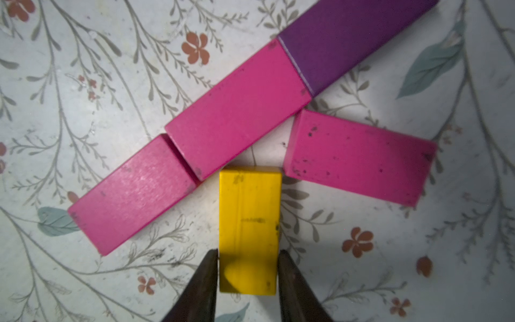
Question: If the robot shifts sideways to the camera's left, does it go toward or away from the purple block at (348, 39)?
Answer: away from

Question: To group a napkin with the purple block at (348, 39), which side of the photo, left or right, should it be placed on?
Answer: right

